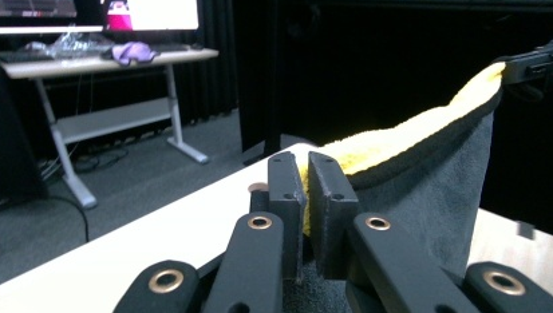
Question: Depth to the spot at (208, 131), please. Round it. Don't use digits.
Answer: Two hundred sixty-nine centimetres.

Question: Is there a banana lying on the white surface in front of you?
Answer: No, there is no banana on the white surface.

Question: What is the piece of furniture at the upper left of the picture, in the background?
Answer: A desk

Question: Between the spot at (382, 178) and the spot at (279, 236), which is further from where the shot was taken?
Answer: The spot at (382, 178).

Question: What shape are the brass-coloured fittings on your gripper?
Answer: They are round, like small rings.

Question: depth of the cloth at (426, 190)
Round it. Don't use digits.
Answer: Seventeen centimetres.

